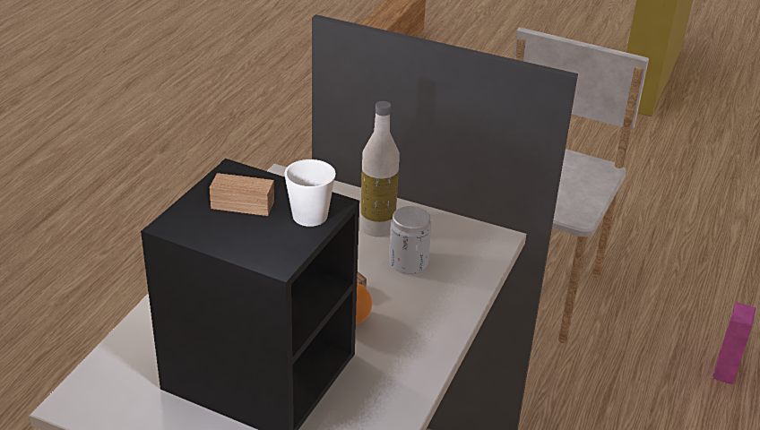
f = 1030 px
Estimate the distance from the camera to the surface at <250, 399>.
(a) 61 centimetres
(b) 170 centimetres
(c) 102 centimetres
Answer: b
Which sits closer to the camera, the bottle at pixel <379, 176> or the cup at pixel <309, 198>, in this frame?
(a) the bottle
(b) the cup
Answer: b
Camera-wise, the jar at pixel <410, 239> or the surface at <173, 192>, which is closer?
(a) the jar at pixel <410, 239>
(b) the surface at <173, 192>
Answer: a
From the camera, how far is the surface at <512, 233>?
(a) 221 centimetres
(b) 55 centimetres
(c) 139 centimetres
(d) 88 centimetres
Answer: a
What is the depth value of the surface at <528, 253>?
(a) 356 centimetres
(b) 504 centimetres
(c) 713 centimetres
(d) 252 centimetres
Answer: d
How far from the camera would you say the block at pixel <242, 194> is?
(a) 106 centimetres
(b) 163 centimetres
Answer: b
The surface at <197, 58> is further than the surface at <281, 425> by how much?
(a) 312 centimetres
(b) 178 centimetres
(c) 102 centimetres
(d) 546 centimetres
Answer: a
